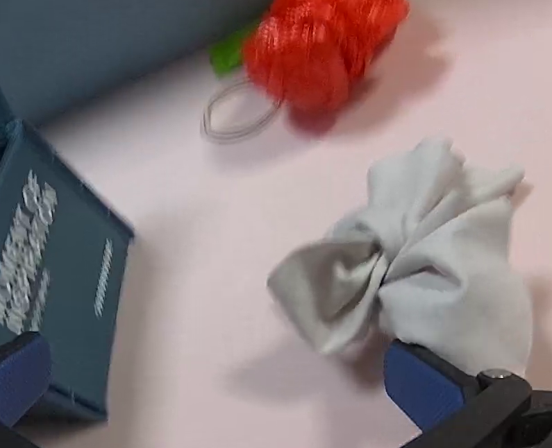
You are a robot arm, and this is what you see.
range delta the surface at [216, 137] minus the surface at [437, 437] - 227 mm
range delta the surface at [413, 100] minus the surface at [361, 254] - 79 mm
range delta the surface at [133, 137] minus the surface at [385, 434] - 162 mm
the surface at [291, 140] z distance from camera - 274 mm
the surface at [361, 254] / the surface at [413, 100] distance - 116 mm
